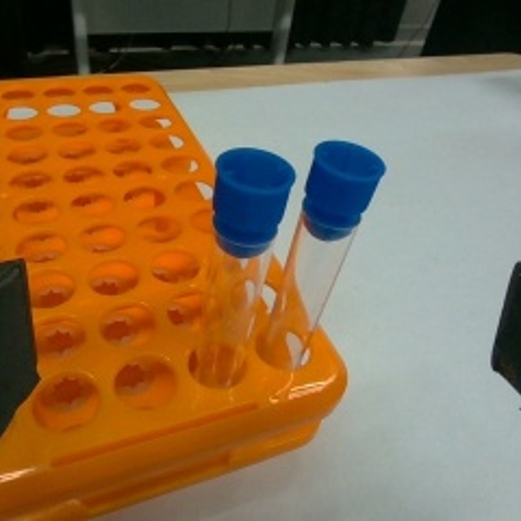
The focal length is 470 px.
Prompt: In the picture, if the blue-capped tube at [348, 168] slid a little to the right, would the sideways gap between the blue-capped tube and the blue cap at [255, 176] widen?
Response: yes

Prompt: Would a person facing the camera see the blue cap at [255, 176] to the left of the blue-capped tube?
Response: no

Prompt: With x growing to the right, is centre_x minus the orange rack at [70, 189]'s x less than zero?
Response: no

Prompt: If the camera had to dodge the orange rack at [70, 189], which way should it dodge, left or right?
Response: right

